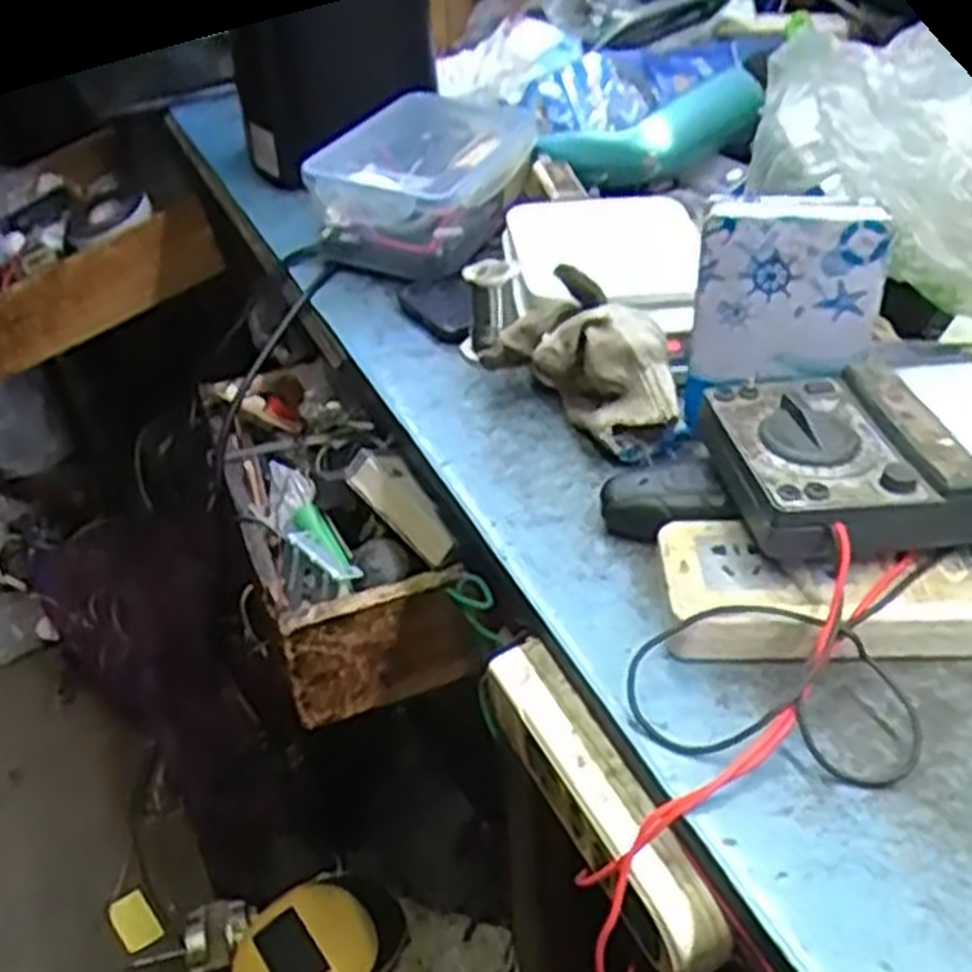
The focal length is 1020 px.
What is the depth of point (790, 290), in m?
0.547
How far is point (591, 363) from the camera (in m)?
0.592
